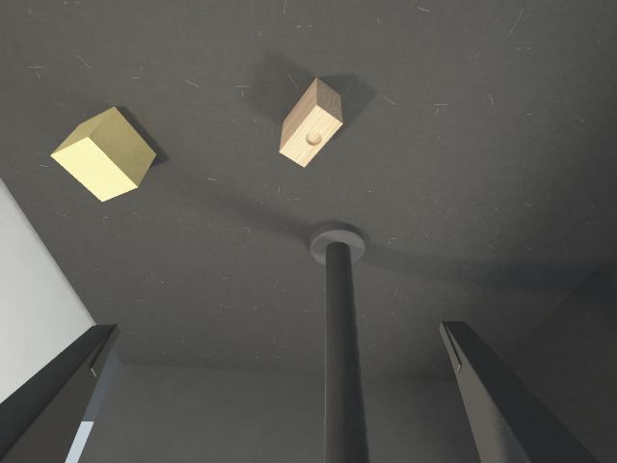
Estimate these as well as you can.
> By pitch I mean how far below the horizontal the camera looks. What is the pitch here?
45 degrees
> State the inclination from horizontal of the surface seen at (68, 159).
0 degrees
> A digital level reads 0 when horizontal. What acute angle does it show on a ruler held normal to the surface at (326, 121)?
90 degrees
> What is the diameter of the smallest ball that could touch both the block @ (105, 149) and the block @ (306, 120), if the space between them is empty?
7 in
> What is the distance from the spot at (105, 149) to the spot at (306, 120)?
9 in
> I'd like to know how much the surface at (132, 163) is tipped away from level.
90 degrees
